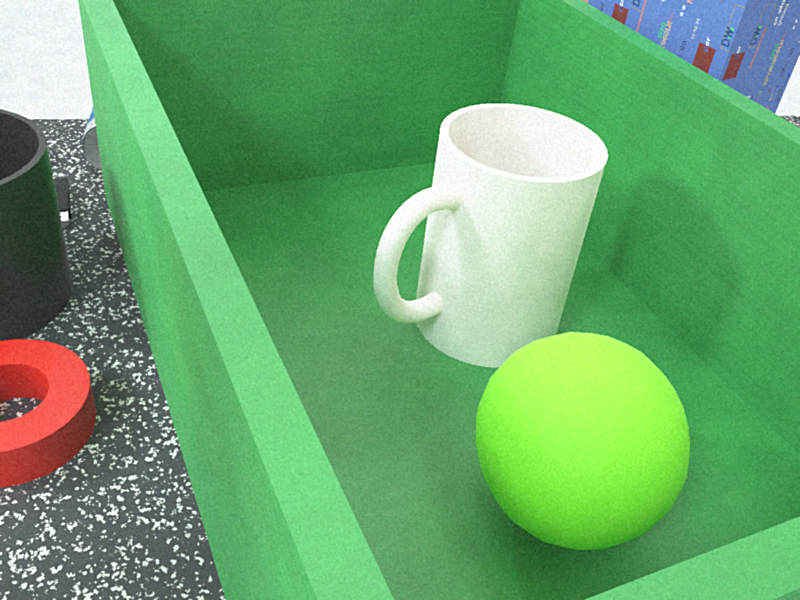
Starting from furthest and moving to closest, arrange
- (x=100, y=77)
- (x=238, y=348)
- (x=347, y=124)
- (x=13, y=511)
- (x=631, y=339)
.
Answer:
1. (x=347, y=124)
2. (x=631, y=339)
3. (x=100, y=77)
4. (x=13, y=511)
5. (x=238, y=348)

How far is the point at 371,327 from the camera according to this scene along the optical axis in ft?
1.27

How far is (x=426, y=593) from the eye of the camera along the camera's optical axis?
0.909 ft

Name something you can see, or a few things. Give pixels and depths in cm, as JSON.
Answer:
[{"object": "mug", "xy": [495, 231], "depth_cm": 32.9}]

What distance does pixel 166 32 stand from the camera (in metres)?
0.41

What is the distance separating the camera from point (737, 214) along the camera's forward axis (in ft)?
1.17

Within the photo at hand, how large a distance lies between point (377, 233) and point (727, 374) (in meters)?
0.20

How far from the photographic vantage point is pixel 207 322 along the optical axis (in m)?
0.20

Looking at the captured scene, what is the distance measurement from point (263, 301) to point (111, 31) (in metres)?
0.14

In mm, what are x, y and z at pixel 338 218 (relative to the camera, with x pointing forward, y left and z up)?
(461, 35, 47)

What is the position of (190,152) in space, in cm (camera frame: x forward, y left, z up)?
(45.1, 11.8, 8.3)

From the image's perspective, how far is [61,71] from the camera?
7.349 ft

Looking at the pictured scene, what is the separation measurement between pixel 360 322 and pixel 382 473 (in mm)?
93

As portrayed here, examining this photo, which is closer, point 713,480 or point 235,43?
point 713,480

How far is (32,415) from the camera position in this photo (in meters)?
0.30

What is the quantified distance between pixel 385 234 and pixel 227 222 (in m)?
0.15

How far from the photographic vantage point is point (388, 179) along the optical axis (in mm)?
502

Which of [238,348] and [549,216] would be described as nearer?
[238,348]
